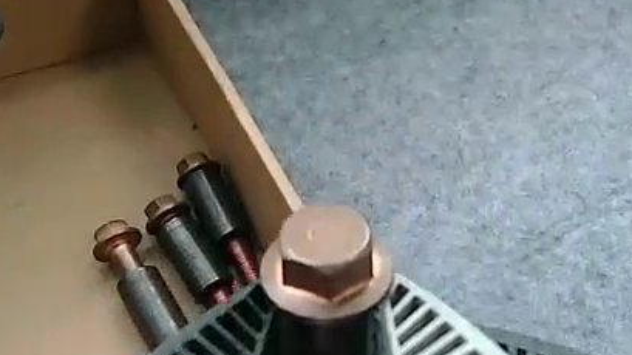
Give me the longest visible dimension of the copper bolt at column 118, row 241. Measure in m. About 0.023 m.
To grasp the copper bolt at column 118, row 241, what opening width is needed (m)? About 0.016 m.
